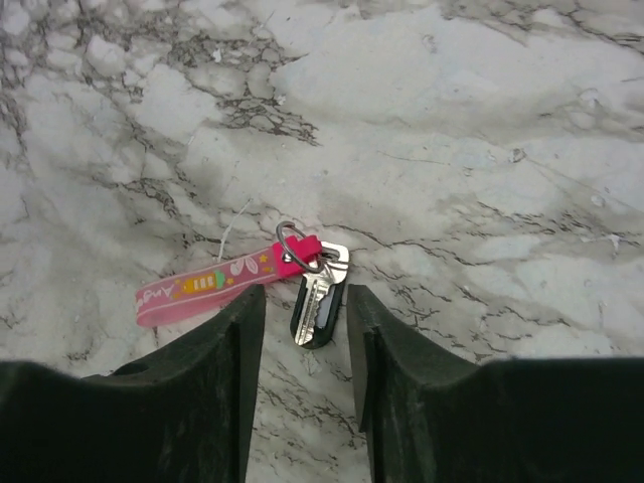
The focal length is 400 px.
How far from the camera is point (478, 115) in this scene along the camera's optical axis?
203mm

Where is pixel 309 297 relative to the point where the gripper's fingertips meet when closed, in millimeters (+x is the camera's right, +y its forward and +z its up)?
(0, 51, -9)

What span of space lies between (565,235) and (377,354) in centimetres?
14.3

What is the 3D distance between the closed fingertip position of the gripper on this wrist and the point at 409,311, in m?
0.065

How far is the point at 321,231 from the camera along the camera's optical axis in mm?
208

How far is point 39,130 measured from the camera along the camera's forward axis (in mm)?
263

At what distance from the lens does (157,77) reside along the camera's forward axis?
0.251 metres

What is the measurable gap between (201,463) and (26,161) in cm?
27.5

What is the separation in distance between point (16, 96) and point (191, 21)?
0.137 m

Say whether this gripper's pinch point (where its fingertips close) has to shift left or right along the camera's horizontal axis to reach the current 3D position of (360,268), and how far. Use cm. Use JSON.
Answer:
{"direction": "right", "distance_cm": 2.5}

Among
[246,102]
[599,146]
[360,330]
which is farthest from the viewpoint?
[246,102]

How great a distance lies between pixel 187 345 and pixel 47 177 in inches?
9.08

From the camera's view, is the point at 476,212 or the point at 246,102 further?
the point at 246,102

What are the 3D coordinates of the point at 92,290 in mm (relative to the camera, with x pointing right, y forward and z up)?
(-136, 231, -28)

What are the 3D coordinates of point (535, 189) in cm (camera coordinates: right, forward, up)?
(10.2, 19.0, 2.6)

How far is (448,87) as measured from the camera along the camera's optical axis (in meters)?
0.209

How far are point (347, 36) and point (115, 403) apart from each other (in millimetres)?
233

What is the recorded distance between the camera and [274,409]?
19.6 cm

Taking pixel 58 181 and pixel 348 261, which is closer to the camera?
pixel 348 261

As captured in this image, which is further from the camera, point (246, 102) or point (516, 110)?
point (246, 102)

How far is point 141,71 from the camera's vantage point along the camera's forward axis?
0.835 feet

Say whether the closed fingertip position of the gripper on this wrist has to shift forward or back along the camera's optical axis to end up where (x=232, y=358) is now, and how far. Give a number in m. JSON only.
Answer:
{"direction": "back", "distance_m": 0.056}

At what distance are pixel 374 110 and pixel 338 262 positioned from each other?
86 millimetres

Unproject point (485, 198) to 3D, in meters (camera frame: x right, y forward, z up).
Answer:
(0.079, 0.194, 0.022)

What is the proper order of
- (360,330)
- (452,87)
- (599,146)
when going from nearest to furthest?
(360,330), (599,146), (452,87)

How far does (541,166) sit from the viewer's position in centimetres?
19.1

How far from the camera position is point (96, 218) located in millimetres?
240
